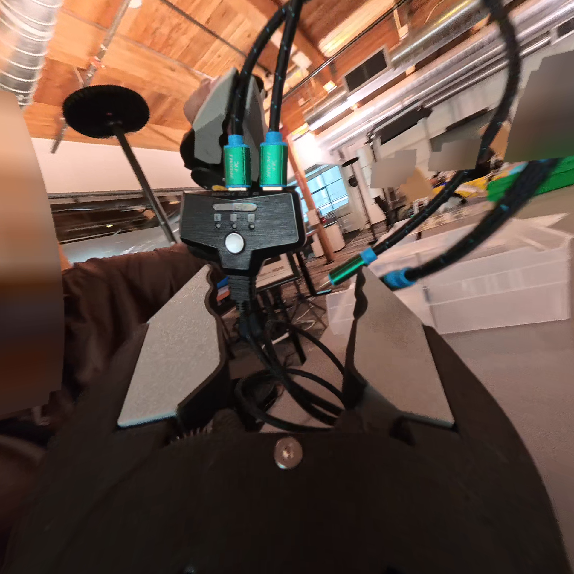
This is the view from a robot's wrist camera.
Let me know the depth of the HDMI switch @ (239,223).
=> approx. 168 millimetres
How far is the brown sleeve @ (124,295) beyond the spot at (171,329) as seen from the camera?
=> approx. 338 millimetres
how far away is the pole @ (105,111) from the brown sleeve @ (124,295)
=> approx. 1390 millimetres
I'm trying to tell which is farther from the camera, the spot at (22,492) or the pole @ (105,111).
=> the pole @ (105,111)
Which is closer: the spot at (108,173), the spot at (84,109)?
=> the spot at (84,109)
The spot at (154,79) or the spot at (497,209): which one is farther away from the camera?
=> the spot at (154,79)
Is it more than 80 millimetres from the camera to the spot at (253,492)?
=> nope
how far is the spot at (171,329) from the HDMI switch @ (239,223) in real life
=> approx. 101 millimetres
